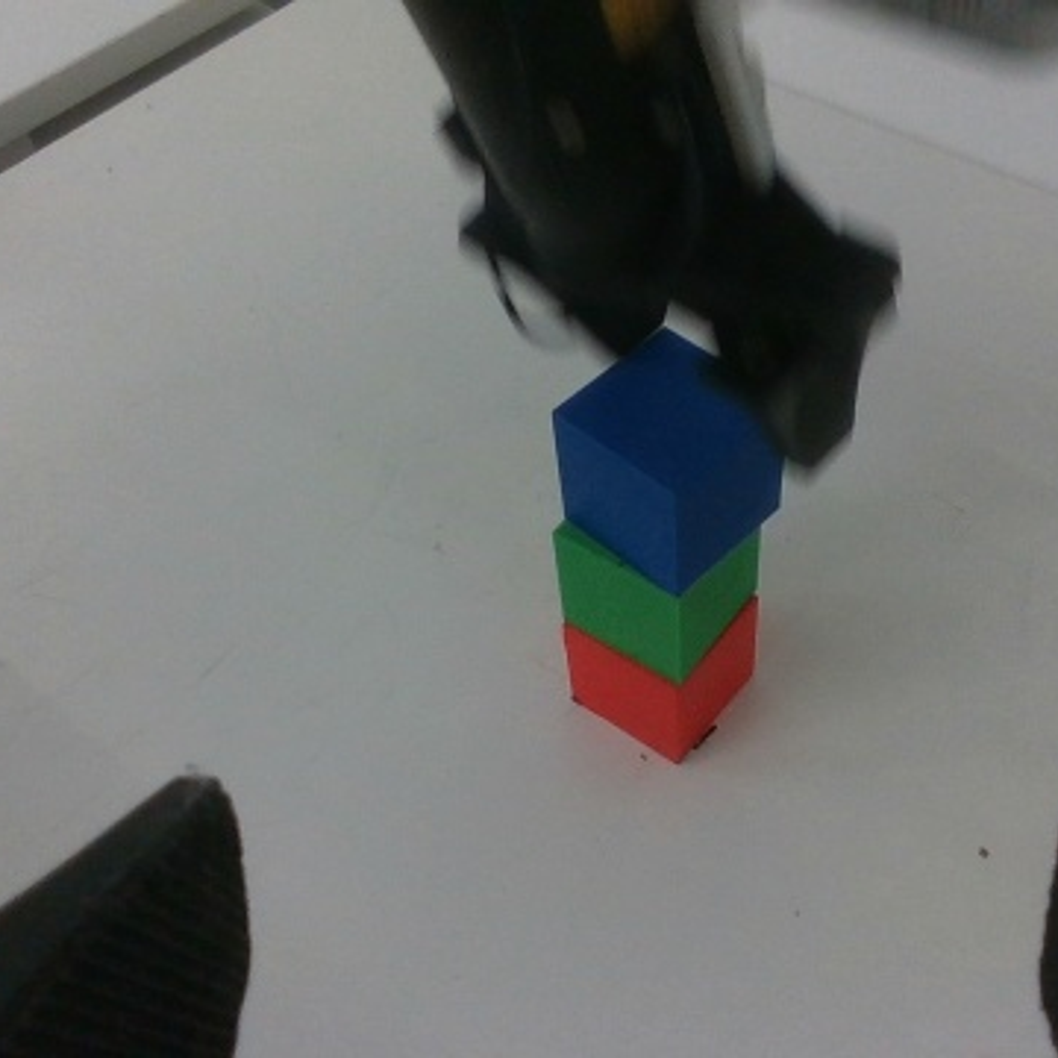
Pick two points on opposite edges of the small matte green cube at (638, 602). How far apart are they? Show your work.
Physical size: about 6.1 cm
Edges: (562, 599), (741, 608)
Size in pixels = sqrt((741 - 562)^2 + (608 - 599)^2) = 179 px
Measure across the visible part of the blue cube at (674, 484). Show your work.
Physical size: about 6.8 cm
Edges: (594, 379), (728, 554)
Size in pixels = sqrt((728 - 594)^2 + (554 - 379)^2) = 220 px
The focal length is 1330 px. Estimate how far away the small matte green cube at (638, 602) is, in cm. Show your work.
Distance = focal length * physical size / size in pixels = 1330 * 6.1 / 179 = 45.3 cm
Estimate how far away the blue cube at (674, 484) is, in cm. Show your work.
Distance = focal length * physical size / size in pixels = 1330 * 6.8 / 220 = 41.1 cm
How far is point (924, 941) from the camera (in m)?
0.44
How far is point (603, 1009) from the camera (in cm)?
43.6
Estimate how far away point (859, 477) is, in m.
0.56
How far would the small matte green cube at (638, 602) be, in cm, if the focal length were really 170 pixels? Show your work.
Distance = focal length * physical size / size in pixels = 170 * 6.1 / 179 = 5.8 cm
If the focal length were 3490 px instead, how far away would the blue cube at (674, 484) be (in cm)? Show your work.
Distance = focal length * physical size / size in pixels = 3490 * 6.8 / 220 = 107.9 cm
